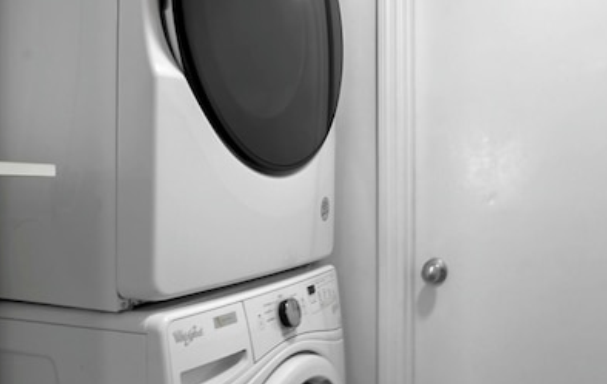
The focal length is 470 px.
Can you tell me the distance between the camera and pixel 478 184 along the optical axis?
1.23m

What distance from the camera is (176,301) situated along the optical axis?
760mm

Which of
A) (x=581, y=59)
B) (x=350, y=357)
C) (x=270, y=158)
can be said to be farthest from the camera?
(x=350, y=357)

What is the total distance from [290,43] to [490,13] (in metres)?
0.62

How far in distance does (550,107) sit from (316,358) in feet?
2.71

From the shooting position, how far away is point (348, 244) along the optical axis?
1339mm

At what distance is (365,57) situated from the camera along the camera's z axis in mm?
1297

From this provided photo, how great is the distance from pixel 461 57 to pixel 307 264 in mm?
681

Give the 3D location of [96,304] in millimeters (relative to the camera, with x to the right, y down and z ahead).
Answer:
(-301, 164, 716)

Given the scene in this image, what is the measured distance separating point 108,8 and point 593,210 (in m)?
1.12

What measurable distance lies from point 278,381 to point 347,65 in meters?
0.86

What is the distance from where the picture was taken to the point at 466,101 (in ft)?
4.04

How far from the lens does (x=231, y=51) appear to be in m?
0.76

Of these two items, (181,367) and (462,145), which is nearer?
(181,367)

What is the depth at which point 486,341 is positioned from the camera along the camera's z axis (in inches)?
48.4

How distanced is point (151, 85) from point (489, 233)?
0.93m

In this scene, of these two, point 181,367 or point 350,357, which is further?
point 350,357

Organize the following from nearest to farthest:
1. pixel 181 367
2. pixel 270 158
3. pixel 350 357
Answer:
pixel 181 367 → pixel 270 158 → pixel 350 357

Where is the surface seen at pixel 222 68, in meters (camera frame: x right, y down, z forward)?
(-0.12, -0.19, 0.74)

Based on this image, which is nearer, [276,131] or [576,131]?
[276,131]

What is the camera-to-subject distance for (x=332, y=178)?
1.12 m

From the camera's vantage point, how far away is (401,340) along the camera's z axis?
4.15 ft

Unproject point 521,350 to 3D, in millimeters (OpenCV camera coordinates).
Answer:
(565, 410, 1190)
